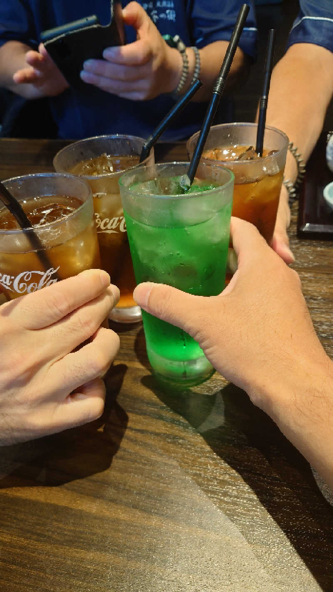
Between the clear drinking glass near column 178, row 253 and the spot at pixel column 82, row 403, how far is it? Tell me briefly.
Somewhere around 106 mm.

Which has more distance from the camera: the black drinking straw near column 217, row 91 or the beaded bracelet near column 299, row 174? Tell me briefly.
The beaded bracelet is farther.

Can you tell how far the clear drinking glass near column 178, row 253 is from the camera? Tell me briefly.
309 mm.

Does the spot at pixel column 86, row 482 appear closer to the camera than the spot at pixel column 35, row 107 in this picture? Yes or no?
yes

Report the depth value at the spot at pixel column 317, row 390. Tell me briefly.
The spot at pixel column 317, row 390 sits about 262 mm away.

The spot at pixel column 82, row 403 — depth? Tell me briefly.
The camera is 299 mm from the spot at pixel column 82, row 403.

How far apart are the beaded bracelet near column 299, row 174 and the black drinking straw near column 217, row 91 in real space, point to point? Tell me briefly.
I'd say 243 mm.

